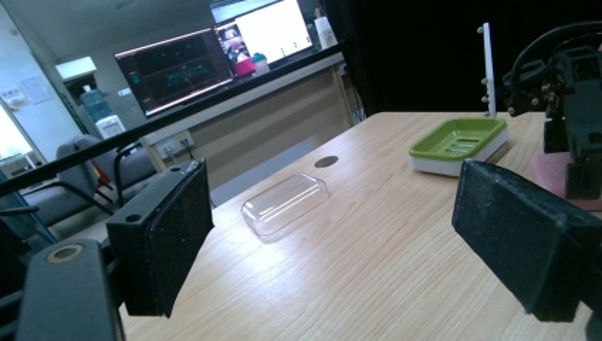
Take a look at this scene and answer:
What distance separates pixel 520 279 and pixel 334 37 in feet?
4.764

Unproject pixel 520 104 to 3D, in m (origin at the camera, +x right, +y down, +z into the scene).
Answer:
(0.198, -0.060, 0.276)

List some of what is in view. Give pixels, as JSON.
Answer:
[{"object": "clear plastic lid", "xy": [284, 203]}, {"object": "green soap dish", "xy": [459, 138]}]

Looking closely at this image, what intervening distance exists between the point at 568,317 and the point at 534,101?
0.934 ft

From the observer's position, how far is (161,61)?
1.143 metres

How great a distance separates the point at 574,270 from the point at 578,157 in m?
0.253

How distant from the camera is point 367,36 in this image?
122.3 cm

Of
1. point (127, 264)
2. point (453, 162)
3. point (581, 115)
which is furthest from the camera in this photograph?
point (453, 162)

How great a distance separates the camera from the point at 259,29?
4.709ft

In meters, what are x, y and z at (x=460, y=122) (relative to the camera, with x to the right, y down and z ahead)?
(0.258, -0.077, 0.496)

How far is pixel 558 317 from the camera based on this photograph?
2.61 inches

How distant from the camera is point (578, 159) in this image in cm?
24.9

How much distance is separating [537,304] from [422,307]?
0.225 meters

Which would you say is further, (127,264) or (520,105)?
(520,105)

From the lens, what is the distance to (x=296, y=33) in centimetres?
151.3

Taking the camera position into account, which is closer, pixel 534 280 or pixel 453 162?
pixel 534 280

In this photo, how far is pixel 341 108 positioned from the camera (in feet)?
5.186

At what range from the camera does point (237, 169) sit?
138.8cm
